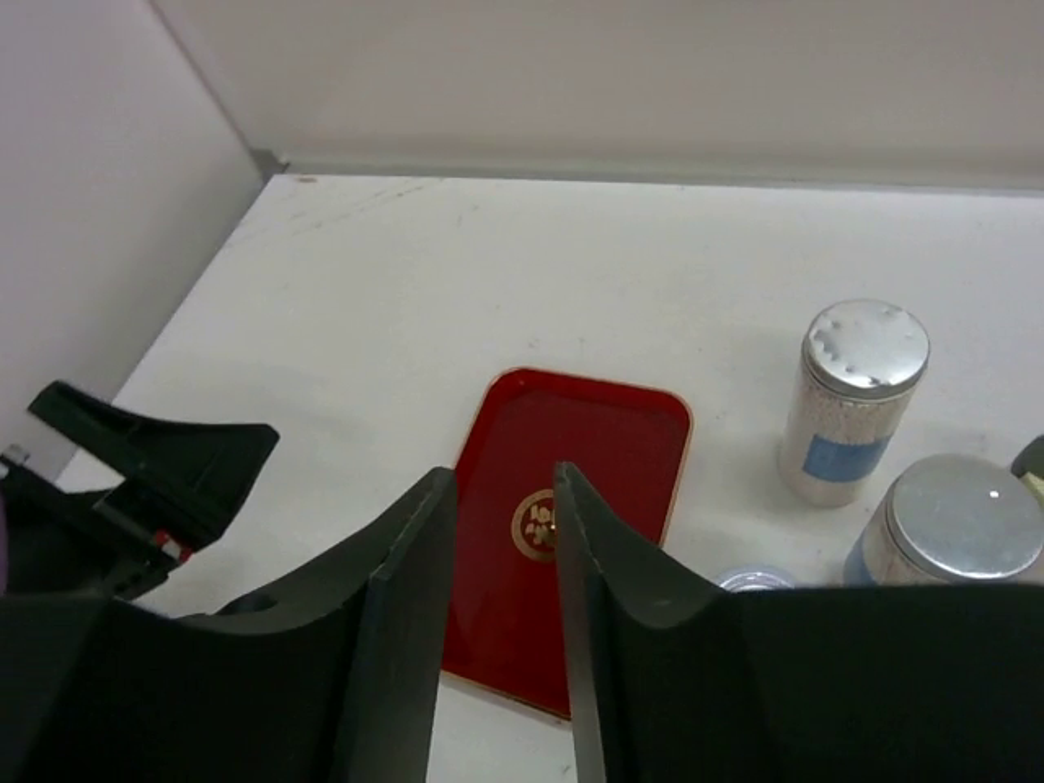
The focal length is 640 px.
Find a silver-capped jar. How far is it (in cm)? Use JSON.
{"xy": [865, 346], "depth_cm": 32.3}
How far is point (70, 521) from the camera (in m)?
0.290
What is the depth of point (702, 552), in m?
0.435
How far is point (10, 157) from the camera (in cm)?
59.9
